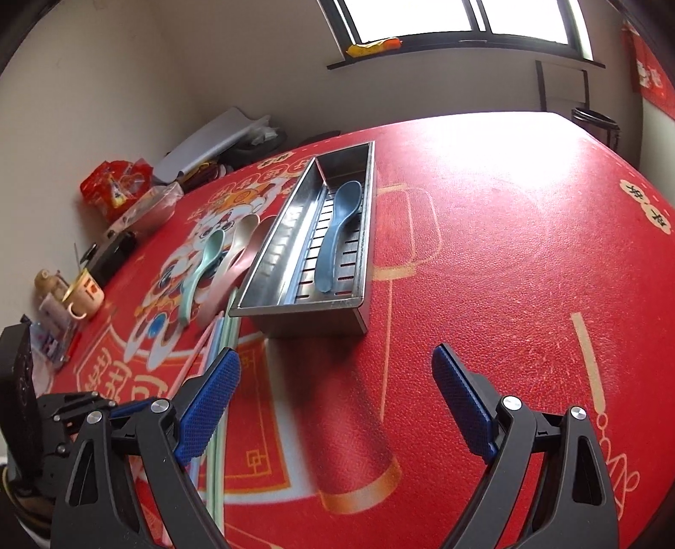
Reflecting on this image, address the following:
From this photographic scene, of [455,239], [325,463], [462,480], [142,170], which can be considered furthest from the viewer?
[142,170]

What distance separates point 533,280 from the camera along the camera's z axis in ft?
0.499

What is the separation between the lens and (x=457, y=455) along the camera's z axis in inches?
3.94

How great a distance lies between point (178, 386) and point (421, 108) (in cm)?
132.8

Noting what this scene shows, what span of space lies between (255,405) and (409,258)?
163 mm

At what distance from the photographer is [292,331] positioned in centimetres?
18.3

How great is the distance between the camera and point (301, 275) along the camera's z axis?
0.779ft

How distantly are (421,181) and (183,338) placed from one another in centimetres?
32.1

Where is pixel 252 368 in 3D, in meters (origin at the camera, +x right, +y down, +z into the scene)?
(-0.064, 0.070, 0.183)

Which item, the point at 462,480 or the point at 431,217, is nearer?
the point at 462,480

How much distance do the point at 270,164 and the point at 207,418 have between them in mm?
593

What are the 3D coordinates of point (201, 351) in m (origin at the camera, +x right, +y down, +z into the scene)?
(-0.125, 0.070, 0.213)

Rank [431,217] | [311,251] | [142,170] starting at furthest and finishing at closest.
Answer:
[142,170], [311,251], [431,217]

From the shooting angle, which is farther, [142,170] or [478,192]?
[142,170]

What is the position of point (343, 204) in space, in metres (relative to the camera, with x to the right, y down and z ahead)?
(0.007, -0.075, 0.275)

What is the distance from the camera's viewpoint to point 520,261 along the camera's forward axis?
0.551ft

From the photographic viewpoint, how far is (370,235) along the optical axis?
188mm

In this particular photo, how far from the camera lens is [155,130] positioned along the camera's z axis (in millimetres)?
875

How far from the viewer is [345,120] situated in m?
1.131

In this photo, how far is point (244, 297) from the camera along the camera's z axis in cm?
18.3

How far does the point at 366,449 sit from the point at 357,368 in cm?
5.3

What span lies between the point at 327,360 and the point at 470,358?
92 millimetres
